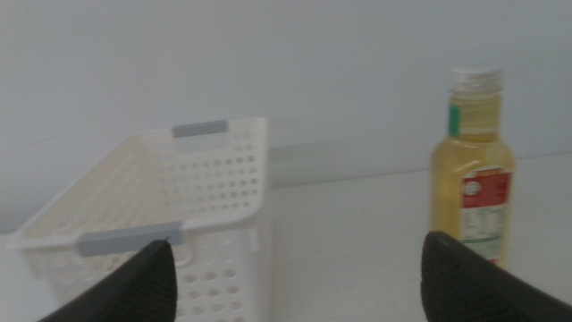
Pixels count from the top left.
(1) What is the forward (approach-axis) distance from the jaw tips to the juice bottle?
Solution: 18.8 centimeters
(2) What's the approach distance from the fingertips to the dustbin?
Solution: 40.1 centimeters
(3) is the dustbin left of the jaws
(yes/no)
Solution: yes
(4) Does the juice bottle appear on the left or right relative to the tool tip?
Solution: right
